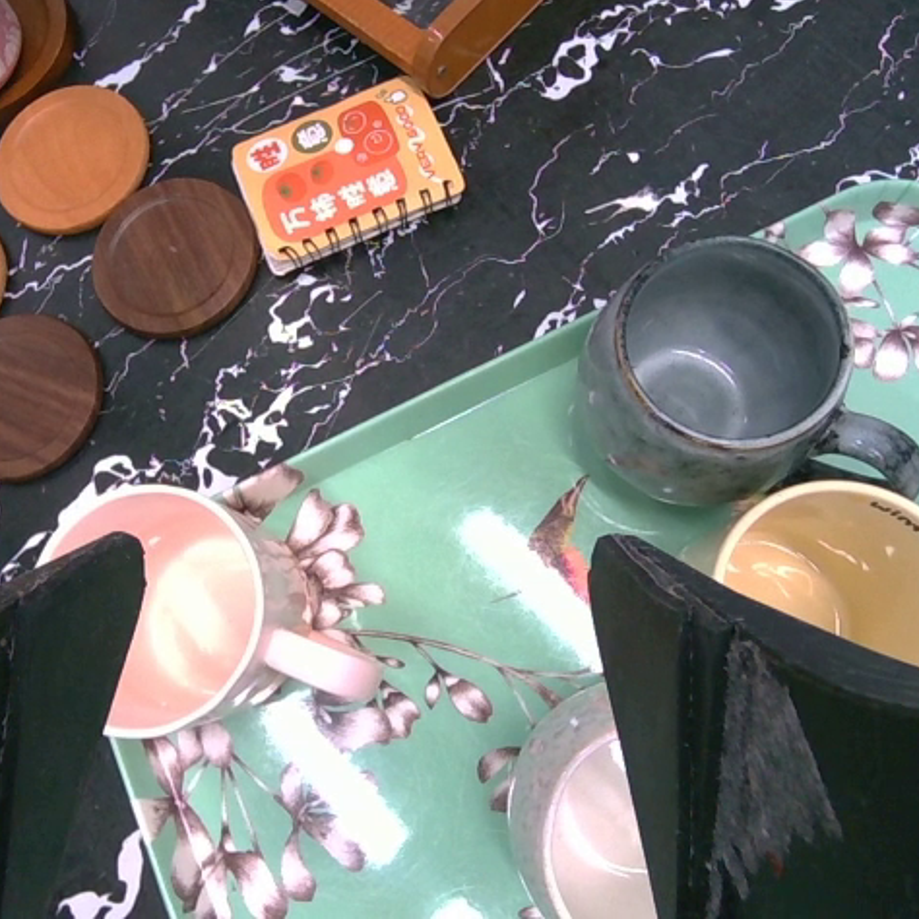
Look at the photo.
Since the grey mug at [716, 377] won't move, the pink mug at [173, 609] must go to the right in the image to meet it.
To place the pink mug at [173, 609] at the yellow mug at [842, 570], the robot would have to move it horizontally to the right in the image.
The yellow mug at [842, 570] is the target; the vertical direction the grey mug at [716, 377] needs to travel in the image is down.
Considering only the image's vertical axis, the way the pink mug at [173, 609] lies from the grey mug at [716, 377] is down.
